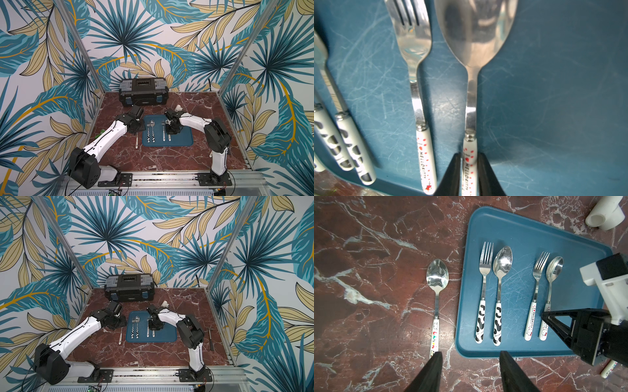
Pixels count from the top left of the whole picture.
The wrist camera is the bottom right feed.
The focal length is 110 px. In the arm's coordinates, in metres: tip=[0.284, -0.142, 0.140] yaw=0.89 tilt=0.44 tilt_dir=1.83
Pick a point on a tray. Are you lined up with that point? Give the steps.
Tray: pixel (517, 229)
Going straight down, the gripper lands at: (453, 313)
Error right in the picture ~ 0.131 m
Error up in the picture ~ 0.153 m
Picture right, in the arm's axes = (cos(yaw), sin(yaw)) = (cos(0.89), sin(0.89)) = (0.629, 0.777)
Picture up, in the arm's axes = (-sin(yaw), cos(yaw)) = (-0.777, 0.629)
Move = error right * picture right + error up * picture up = 0.131 * (0.629, 0.777) + 0.153 * (-0.777, 0.629) = (-0.036, 0.198) m
Goal = tip + move = (0.284, -0.142) + (-0.036, 0.198) = (0.248, 0.056) m
Distance to move = sqrt((-0.036)**2 + 0.198**2) = 0.201 m
Lined up (within 0.02 m)? 0.201 >= 0.02, so no
